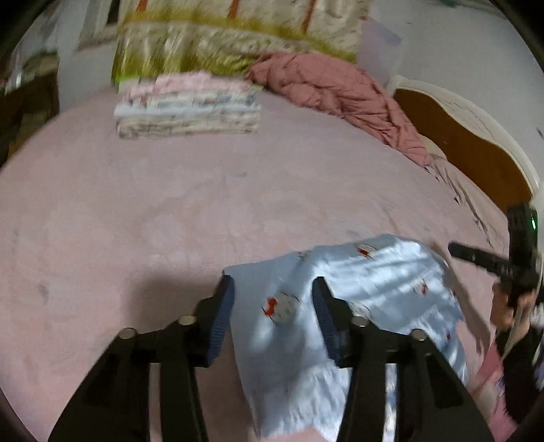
Prompt: Report the depth value at the spot at pixel (411, 313).
A: 0.266 meters
B: 0.176 meters
C: 0.610 meters
D: 0.403 meters
Response: B

Prompt: Report the depth value at the spot at pixel (237, 107).
A: 1.438 meters
B: 0.767 meters
C: 0.409 meters
Response: C

Prompt: Report the depth value at the spot at pixel (357, 173).
A: 0.239 meters
B: 0.447 meters
C: 0.838 meters
D: 1.568 meters
Response: B

Prompt: Report the depth value at the spot at pixel (209, 275).
A: 0.284 meters
B: 0.183 meters
C: 0.689 meters
D: 0.443 meters
Response: B

Prompt: Report the depth value at the spot at pixel (378, 111).
A: 0.572 meters
B: 0.816 meters
Response: B

